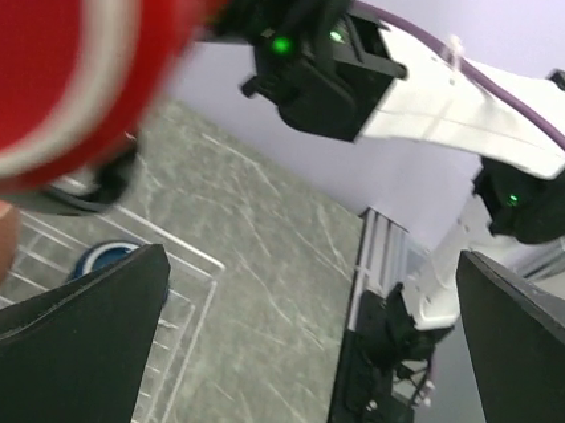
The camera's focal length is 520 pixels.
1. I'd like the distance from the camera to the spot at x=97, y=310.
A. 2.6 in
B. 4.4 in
B. 4.4 in
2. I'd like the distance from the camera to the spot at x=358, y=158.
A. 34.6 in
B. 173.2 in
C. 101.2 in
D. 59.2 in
A. 34.6 in
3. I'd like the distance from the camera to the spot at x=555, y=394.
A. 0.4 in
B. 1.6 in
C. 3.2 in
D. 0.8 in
C. 3.2 in
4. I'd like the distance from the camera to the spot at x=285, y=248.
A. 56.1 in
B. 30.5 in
B. 30.5 in
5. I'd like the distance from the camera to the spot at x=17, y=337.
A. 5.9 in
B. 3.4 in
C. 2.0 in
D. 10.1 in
B. 3.4 in
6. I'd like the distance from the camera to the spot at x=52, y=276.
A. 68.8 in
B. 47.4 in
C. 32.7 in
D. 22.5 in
D. 22.5 in
